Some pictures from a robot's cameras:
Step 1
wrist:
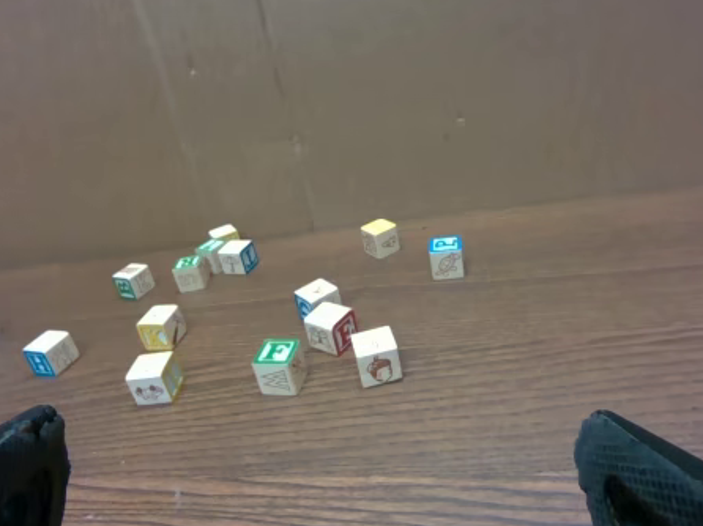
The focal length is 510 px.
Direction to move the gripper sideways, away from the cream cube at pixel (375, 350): left.
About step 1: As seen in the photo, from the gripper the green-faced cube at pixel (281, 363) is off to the left.
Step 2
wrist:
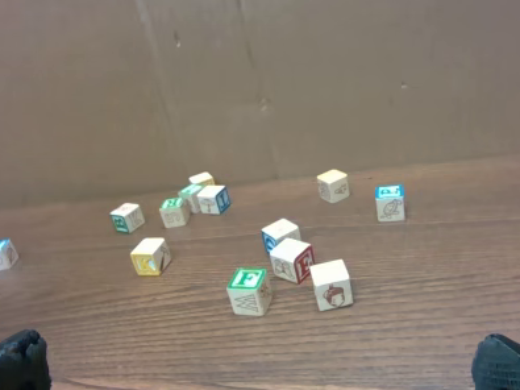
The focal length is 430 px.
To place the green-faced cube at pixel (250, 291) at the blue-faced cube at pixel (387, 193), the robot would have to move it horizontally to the right in the image.
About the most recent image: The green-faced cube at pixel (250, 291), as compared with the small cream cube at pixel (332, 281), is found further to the left in the image.
